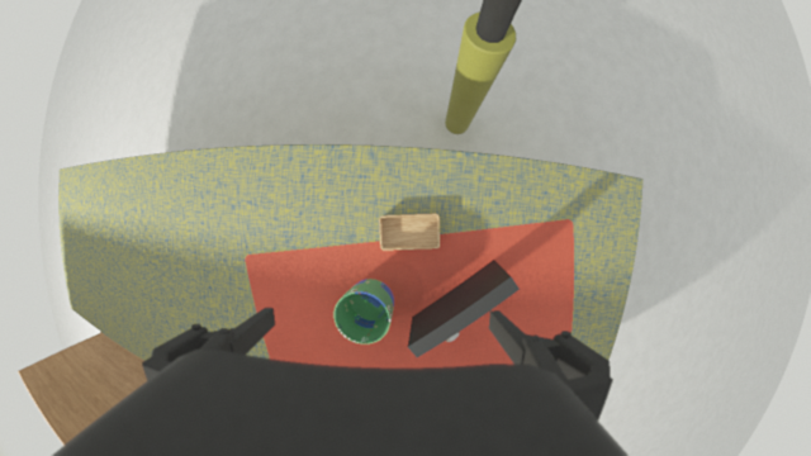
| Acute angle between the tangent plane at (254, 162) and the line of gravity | 90 deg |
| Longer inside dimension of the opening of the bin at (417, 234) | 8.5 cm |
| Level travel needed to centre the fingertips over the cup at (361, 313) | 12.7 cm |
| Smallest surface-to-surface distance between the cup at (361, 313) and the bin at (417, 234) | 5.3 cm |
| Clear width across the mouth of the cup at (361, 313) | 7.8 cm |
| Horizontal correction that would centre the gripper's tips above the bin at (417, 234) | 1.0 cm |
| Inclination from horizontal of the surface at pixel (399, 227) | 0 deg |
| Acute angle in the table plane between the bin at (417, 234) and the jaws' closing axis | 3 deg |
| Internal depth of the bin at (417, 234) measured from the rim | 1.7 cm |
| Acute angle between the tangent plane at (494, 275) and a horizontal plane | 90 deg |
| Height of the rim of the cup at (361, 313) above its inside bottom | 7.5 cm |
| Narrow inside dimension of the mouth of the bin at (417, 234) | 4.7 cm |
